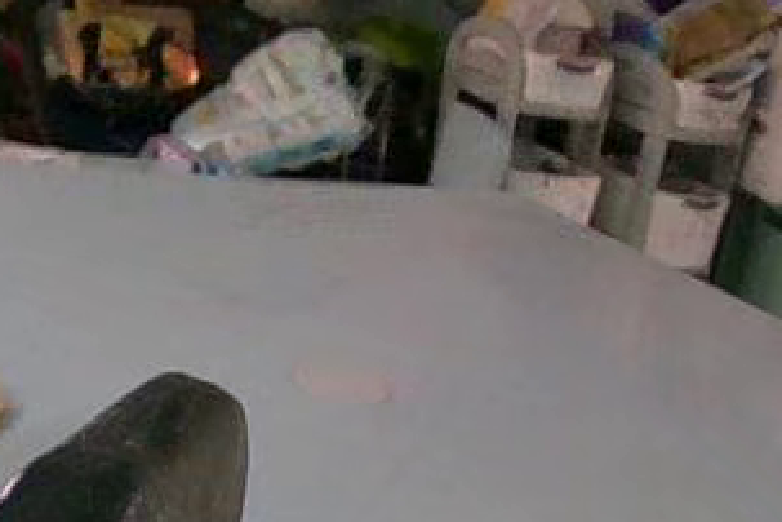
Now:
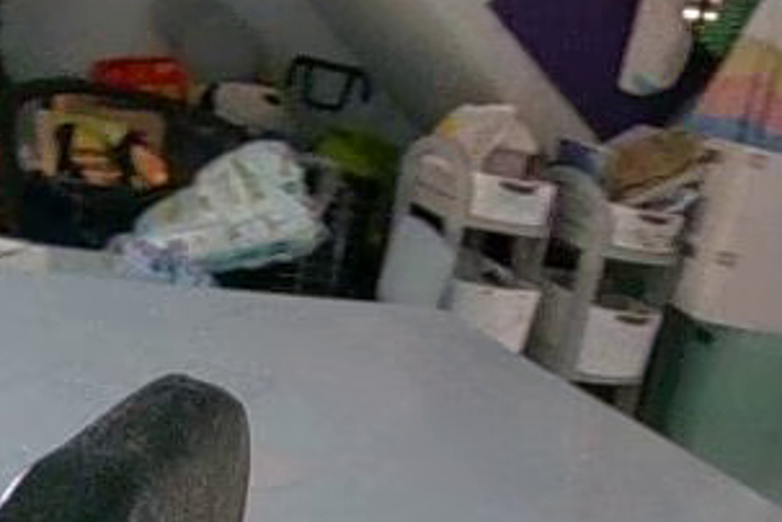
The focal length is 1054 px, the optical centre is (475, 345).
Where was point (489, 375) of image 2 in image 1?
[582, 265]
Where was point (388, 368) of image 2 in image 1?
[469, 261]
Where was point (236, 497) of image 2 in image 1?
on the gripper
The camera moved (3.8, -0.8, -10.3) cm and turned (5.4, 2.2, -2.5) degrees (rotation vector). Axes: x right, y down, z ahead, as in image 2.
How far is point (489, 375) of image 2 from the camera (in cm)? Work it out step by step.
In image 1: (582, 265)
Lens distortion: small
Without the rotation = (582, 265) rotated by (-5.4, -2.2, 2.5) degrees = (542, 368)
Disparity in x = 542 - 489 = 53 px
Pixels from centre = 542 - 475 = 67 px
Depth = (focal length × move right - pixels from centre × move ahead) / disparity = (1054 × 3.8 - 67 × (-10.3)) / 53 = (4005.2 - (-690.1)) / 53 = 4695.3 / 53 = 88.6 cm
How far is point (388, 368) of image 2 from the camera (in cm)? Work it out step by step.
In image 1: (469, 261)
Lens distortion: small
Without the rotation = (469, 261) rotated by (-5.4, -2.2, 2.5) degrees = (430, 359)
Disparity in x = 430 - 388 = 42 px
Pixels from centre = 430 - 475 = -45 px
Depth = (focal length × move right - pixels from centre × move ahead) / disparity = (1054 × 3.8 - (-45) × (-10.3)) / 42 = (4005.2 - 463.5) / 42 = 3541.7 / 42 = 84.3 cm
